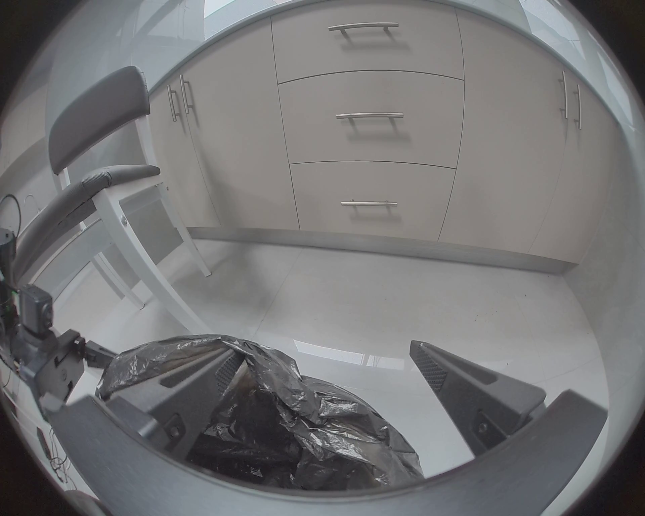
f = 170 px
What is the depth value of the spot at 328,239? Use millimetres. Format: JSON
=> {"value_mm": 662}
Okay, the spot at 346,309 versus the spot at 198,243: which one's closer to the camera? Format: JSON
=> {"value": "spot at 346,309"}
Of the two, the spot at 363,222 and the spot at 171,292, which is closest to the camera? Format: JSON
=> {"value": "spot at 171,292"}
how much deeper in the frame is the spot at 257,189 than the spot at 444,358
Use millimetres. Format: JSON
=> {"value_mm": 474}
